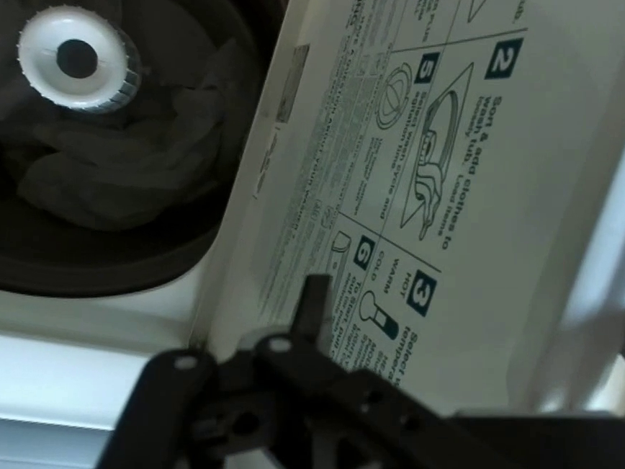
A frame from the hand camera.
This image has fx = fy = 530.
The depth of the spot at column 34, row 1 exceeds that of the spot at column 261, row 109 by thirty-three centimetres.
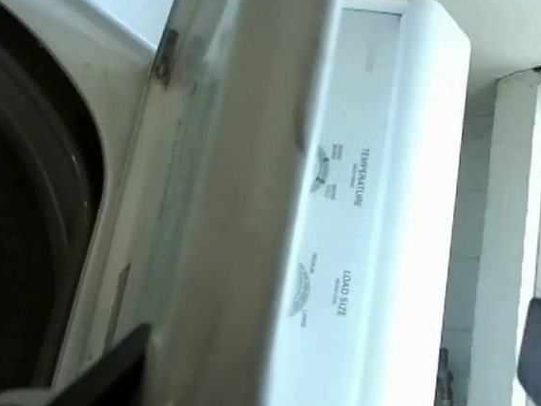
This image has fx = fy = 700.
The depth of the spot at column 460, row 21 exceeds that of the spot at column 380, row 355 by twenty-four centimetres.
